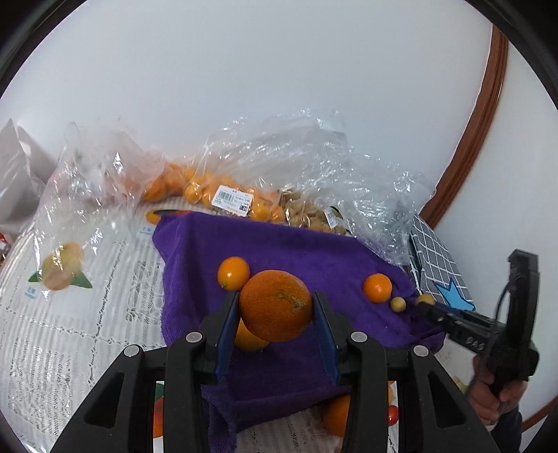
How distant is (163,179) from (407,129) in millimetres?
549

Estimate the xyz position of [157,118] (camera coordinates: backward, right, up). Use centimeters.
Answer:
(-28.9, -20.8, 21.6)

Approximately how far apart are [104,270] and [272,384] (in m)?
0.192

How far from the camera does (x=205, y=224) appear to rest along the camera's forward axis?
238 mm

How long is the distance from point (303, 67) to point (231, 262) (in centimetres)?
35.4

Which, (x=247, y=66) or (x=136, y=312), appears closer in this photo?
(x=136, y=312)

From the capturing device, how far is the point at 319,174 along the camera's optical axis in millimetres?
372

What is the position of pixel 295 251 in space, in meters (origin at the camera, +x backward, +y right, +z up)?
(-0.298, 0.027, -0.014)

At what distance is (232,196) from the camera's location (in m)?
0.320

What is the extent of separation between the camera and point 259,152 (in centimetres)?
35.0

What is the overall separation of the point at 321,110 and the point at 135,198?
0.289 meters

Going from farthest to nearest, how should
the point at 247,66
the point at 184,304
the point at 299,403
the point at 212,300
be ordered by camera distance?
1. the point at 247,66
2. the point at 212,300
3. the point at 184,304
4. the point at 299,403

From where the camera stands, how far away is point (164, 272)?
7.39 inches

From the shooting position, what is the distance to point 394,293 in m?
0.292

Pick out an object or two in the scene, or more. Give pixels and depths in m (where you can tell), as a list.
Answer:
- white lace tablecloth (87,314)
- purple towel (296,251): 0.299 m

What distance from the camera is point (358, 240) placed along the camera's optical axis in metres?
0.331

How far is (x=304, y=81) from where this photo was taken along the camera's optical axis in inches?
12.11

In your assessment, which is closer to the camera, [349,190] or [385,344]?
[385,344]
